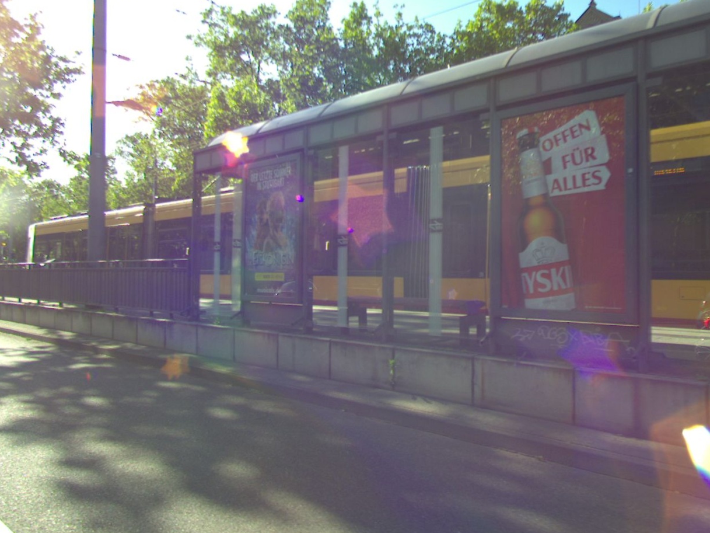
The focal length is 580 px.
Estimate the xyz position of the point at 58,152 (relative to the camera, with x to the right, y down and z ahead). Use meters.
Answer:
(-9.48, -3.57, 19.52)

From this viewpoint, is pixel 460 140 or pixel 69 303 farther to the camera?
pixel 69 303

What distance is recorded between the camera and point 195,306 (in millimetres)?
9222

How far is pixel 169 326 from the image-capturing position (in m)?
9.44

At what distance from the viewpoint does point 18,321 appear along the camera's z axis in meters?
14.1

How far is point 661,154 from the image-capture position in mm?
4229

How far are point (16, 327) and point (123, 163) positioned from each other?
169ft

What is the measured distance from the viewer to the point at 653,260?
171 inches

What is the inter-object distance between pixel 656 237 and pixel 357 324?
3.72 metres

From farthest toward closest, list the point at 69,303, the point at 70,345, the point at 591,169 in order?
the point at 69,303 > the point at 70,345 > the point at 591,169

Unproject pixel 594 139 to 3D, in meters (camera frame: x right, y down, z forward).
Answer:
(1.96, -1.01, 4.61)

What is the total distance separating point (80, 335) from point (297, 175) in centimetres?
584

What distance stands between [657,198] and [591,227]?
566 millimetres

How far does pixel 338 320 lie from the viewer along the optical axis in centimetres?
759

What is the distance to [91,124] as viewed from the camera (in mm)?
12651

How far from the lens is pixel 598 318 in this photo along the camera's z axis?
15.1ft

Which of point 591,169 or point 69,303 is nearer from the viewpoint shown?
point 591,169

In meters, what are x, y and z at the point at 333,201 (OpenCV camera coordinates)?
(-0.23, -0.74, 6.89)

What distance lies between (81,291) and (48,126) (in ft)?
36.4

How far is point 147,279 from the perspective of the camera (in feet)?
33.7

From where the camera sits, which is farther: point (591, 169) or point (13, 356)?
point (13, 356)

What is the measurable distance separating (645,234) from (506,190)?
1286 mm

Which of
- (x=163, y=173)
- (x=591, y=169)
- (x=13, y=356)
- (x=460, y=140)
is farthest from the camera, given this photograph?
(x=163, y=173)
